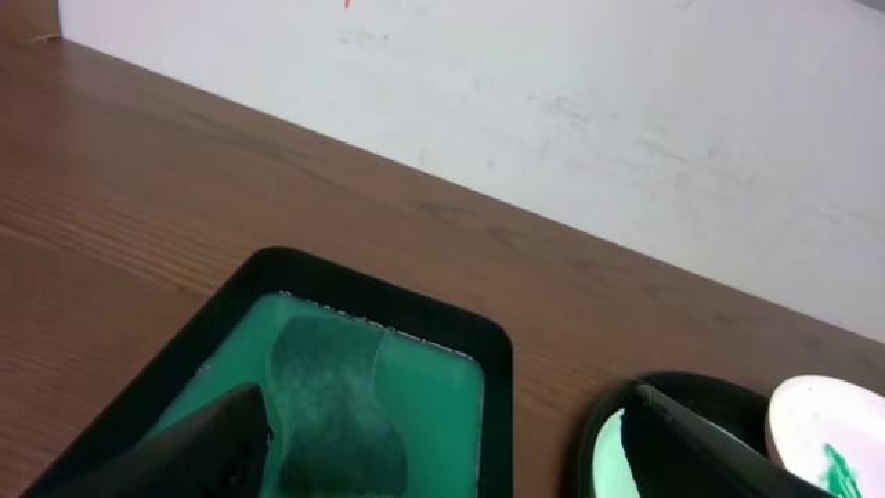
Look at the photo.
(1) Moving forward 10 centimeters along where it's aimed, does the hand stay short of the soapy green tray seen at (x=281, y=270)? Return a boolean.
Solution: true
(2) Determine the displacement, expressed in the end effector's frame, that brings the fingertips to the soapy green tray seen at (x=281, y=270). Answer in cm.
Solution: left: 11.7 centimeters / down: 8.1 centimeters / forward: 20.9 centimeters
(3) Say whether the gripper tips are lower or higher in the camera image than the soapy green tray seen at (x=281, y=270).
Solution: lower
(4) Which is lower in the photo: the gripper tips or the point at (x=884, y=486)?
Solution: the point at (x=884, y=486)
